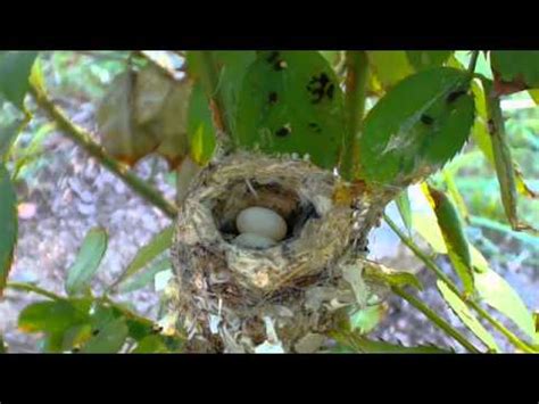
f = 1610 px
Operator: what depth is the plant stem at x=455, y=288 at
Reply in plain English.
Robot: The distance from the camera to the plant stem at x=455, y=288 is 42.0 cm.
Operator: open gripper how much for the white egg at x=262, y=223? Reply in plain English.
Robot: The white egg at x=262, y=223 is approximately 0.8 cm in width.
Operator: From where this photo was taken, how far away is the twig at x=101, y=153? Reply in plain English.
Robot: The twig at x=101, y=153 is at a depth of 47.8 cm.
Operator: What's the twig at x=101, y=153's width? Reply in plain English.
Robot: The twig at x=101, y=153 is approximately 0.4 cm in width.
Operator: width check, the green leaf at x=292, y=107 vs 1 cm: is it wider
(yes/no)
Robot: Yes.
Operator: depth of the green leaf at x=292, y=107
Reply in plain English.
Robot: The z-distance from the camera to the green leaf at x=292, y=107 is 38.4 cm.
